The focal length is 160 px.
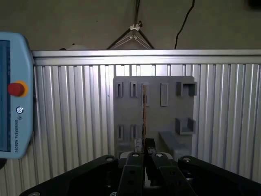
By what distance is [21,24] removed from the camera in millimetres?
1123

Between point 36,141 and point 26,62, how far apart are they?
0.671 ft

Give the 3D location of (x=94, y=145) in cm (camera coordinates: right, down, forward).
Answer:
(-9.6, 12.2, 43.0)

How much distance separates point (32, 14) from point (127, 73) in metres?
1.120

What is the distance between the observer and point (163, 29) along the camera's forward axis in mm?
1159

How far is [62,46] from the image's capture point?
1.138m

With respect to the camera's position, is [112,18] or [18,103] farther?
[112,18]

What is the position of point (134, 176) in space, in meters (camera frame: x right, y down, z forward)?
(0.002, 0.042, 0.089)

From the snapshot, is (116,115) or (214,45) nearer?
(116,115)

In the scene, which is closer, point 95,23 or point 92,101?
point 92,101

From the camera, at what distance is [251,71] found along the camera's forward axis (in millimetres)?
420

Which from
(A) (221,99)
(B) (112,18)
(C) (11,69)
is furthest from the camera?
(B) (112,18)

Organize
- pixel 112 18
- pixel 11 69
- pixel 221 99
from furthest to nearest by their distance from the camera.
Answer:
pixel 112 18 → pixel 221 99 → pixel 11 69

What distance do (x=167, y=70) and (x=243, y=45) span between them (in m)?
1.129

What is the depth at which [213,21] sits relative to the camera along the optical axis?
1164 millimetres

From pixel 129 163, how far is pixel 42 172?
431 mm

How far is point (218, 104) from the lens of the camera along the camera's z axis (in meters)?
0.426

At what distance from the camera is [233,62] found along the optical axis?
41.6 cm

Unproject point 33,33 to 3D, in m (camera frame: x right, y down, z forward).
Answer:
(-0.687, -0.470, 1.128)

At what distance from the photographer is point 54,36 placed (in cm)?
113.2

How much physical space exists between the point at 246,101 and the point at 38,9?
133.9 cm

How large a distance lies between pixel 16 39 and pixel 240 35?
1.395 meters

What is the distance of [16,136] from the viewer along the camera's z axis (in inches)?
14.86
